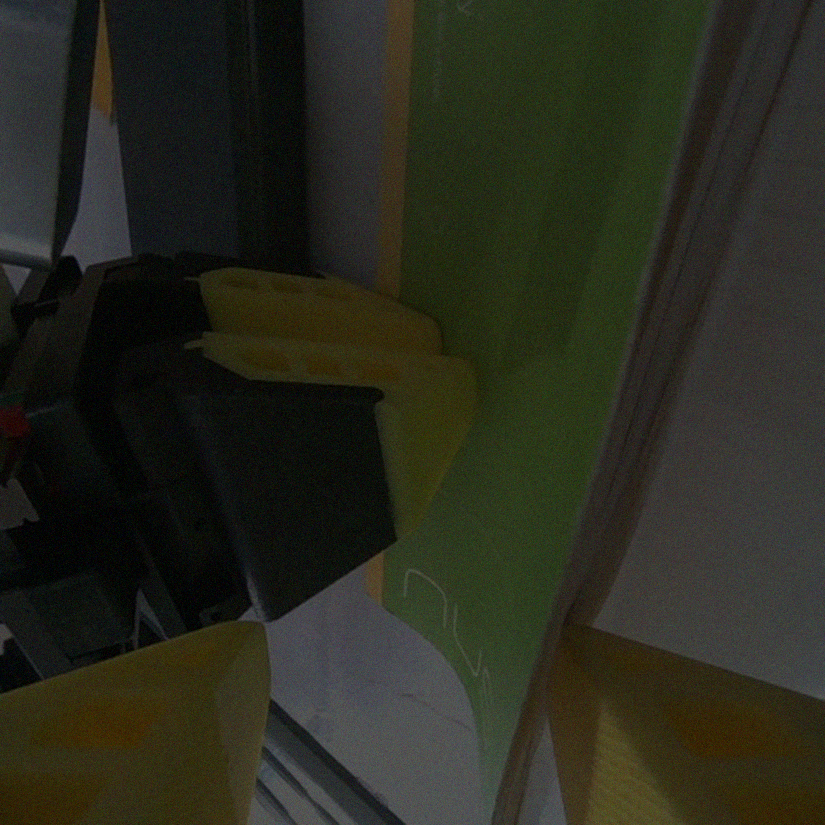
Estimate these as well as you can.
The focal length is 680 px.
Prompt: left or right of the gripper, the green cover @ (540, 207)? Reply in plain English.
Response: Right, as far as I can tell.

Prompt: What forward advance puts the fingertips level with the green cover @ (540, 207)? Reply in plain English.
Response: 0.078 m along the approach axis.

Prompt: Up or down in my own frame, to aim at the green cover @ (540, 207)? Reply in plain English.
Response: Up, in the camera frame.

